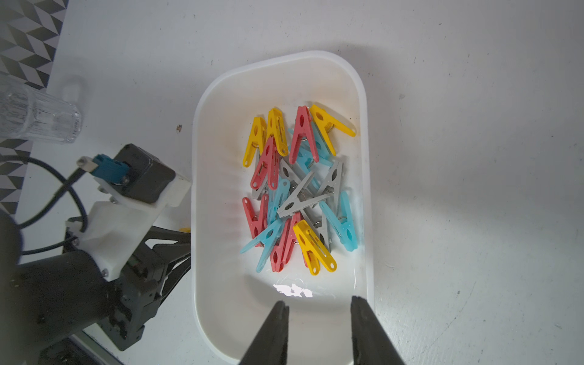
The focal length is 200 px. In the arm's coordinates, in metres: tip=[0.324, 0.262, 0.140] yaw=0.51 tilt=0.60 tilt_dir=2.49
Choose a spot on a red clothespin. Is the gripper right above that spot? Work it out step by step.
Red clothespin: at (303, 127)
Going straight down, the gripper lands at: (331, 251)
Gap right in the picture ~ -0.026 m
Gap up in the picture ~ 0.117 m
Picture right, in the arm's axes = (cos(yaw), sin(yaw)) = (cos(0.51), sin(0.51)) = (0.873, 0.488)
Picture up, in the arm's axes = (-sin(yaw), cos(yaw)) = (-0.488, 0.873)
Move = gap right * picture right + gap up * picture up = -0.026 * (0.873, 0.488) + 0.117 * (-0.488, 0.873) = (-0.080, 0.089) m
Target = tip + move = (0.324, 0.262) + (-0.080, 0.089) = (0.244, 0.351) m
Distance to move = sqrt((-0.080)**2 + 0.089**2) = 0.120 m
Lined up (within 0.02 m)? 0.120 >= 0.02, so no
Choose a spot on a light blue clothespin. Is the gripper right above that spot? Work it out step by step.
Light blue clothespin: at (270, 233)
Going straight down, the gripper lands at: (331, 251)
Gap right in the picture ~ -0.062 m
Gap up in the picture ~ 0.015 m
Picture right, in the arm's axes = (cos(yaw), sin(yaw)) = (cos(0.51), sin(0.51)) = (0.873, 0.488)
Picture up, in the arm's axes = (-sin(yaw), cos(yaw)) = (-0.488, 0.873)
Move = gap right * picture right + gap up * picture up = -0.062 * (0.873, 0.488) + 0.015 * (-0.488, 0.873) = (-0.061, -0.017) m
Target = tip + move = (0.324, 0.262) + (-0.061, -0.017) = (0.263, 0.245) m
Distance to move = sqrt((-0.061)**2 + (-0.017)**2) = 0.063 m
Lined up (within 0.02 m)? 0.063 >= 0.02, so no
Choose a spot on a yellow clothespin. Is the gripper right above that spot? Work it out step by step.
Yellow clothespin: at (256, 141)
Going straight down, the gripper lands at: (331, 251)
Gap right in the picture ~ -0.081 m
Gap up in the picture ~ 0.109 m
Picture right, in the arm's axes = (cos(yaw), sin(yaw)) = (cos(0.51), sin(0.51)) = (0.873, 0.488)
Picture up, in the arm's axes = (-sin(yaw), cos(yaw)) = (-0.488, 0.873)
Move = gap right * picture right + gap up * picture up = -0.081 * (0.873, 0.488) + 0.109 * (-0.488, 0.873) = (-0.124, 0.056) m
Target = tip + move = (0.324, 0.262) + (-0.124, 0.056) = (0.200, 0.318) m
Distance to move = sqrt((-0.124)**2 + 0.056**2) = 0.136 m
Lined up (within 0.02 m)? 0.136 >= 0.02, so no
